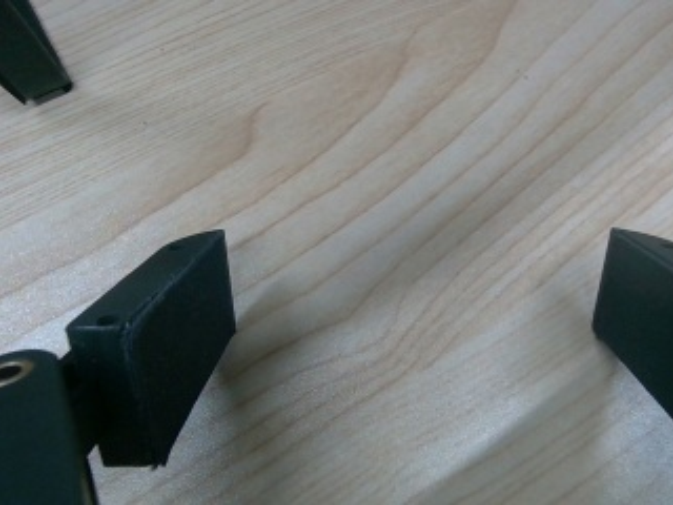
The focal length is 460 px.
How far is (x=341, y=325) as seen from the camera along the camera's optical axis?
12.6cm

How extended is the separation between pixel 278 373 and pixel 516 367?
0.063 metres

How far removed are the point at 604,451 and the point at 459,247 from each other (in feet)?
0.209

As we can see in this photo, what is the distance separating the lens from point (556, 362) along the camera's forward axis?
11.6 centimetres

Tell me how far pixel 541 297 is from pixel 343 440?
0.066 m

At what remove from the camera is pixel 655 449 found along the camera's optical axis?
0.348 feet

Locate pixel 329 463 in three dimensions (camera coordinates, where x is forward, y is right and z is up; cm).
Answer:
(11.0, -0.2, -5.1)

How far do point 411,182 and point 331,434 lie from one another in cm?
7.5

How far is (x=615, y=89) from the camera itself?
14.4 centimetres

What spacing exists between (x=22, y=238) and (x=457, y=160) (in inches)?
5.00

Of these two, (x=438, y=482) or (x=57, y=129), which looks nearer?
(x=438, y=482)

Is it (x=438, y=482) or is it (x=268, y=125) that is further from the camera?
(x=268, y=125)

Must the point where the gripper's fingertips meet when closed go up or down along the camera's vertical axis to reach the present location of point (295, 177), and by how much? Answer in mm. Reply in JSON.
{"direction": "up", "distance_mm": 30}

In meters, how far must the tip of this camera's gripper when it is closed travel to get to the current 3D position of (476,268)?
0.027

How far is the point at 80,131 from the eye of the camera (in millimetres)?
149

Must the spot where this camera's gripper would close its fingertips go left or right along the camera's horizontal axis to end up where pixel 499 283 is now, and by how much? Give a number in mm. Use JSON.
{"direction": "right", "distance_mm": 27}

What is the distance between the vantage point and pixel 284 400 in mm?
118

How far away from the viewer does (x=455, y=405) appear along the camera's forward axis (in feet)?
0.377

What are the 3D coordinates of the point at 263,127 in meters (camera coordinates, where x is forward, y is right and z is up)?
(0.147, -0.023, 0.040)

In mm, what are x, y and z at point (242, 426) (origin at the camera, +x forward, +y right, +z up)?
(117, -23, -44)

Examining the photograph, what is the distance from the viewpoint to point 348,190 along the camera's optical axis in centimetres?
13.8

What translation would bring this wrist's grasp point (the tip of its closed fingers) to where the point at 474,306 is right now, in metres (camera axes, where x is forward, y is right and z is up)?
(0.013, 0.019, -0.007)

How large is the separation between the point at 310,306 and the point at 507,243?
60 mm

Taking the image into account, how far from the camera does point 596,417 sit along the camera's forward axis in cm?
10.9
